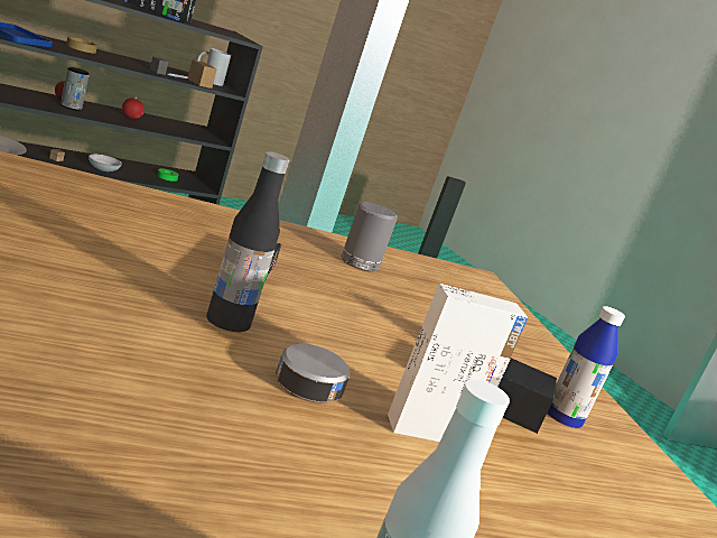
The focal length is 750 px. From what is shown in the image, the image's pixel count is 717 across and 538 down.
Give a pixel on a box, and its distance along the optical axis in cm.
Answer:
[453, 358], 84.1 cm

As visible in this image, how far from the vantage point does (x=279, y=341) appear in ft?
3.25

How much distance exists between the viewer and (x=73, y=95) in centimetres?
237.7

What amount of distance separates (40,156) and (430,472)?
2.28m

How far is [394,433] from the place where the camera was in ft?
2.85

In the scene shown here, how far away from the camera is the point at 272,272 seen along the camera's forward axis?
3.970ft

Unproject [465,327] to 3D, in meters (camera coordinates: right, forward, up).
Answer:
(0.118, 0.829, -0.065)

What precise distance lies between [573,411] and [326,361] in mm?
365

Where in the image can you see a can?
[369,237]

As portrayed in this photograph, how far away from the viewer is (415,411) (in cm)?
86.0

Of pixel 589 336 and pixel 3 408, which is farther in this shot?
pixel 589 336

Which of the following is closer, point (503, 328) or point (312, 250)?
point (503, 328)

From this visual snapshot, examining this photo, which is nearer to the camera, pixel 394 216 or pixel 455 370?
pixel 455 370

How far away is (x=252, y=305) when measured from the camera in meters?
0.97

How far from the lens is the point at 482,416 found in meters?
0.47

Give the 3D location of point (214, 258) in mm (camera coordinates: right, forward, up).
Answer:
(-226, 1187, 17)

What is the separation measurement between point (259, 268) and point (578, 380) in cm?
45.3

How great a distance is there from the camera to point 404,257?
152.9 centimetres

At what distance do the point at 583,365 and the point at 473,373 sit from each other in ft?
0.77

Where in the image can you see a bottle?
[249,251]
